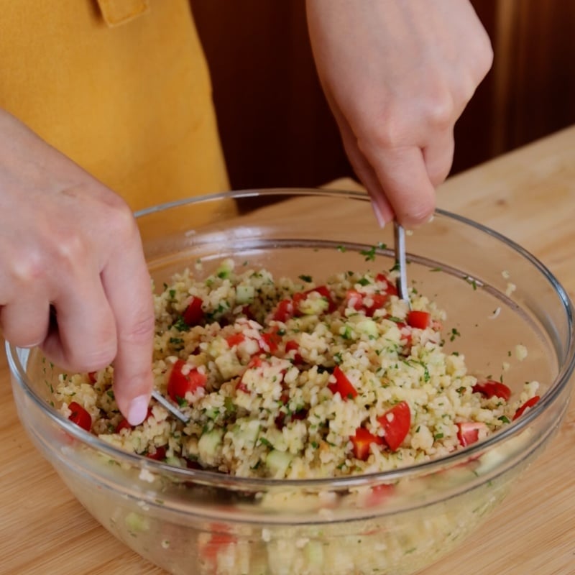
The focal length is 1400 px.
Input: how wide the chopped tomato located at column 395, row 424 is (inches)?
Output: Approx. 0.5 inches
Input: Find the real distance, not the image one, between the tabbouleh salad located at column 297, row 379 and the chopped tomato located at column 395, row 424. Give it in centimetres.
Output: Approx. 5.1 centimetres
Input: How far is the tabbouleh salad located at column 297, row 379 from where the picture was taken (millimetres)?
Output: Approx. 621 millimetres
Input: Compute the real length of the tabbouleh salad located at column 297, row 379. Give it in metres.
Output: Approx. 0.212 metres
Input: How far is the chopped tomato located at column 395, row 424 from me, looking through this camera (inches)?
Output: Approx. 23.5 inches
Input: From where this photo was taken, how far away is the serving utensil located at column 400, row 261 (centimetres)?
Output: Approx. 72.3 centimetres
